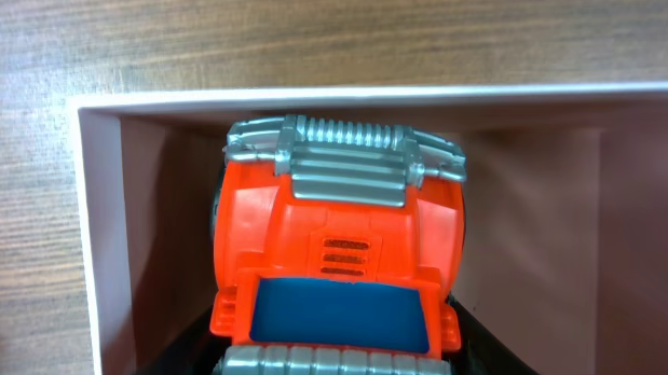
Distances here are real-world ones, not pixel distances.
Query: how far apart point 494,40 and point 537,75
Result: 1.1 inches
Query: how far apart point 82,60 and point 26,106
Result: 1.3 inches
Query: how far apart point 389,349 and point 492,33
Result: 6.3 inches
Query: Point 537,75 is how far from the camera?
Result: 6.6 inches
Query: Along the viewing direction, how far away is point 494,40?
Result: 6.5 inches
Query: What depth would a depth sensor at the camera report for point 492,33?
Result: 6.5 inches
